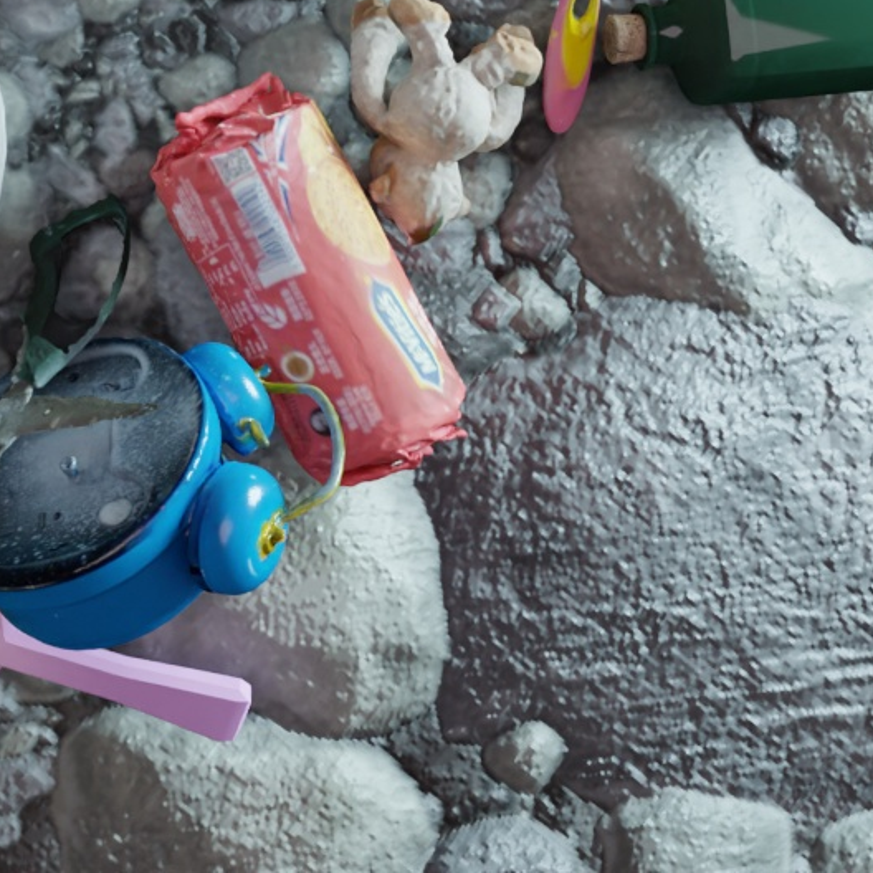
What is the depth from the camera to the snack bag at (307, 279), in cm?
62.8
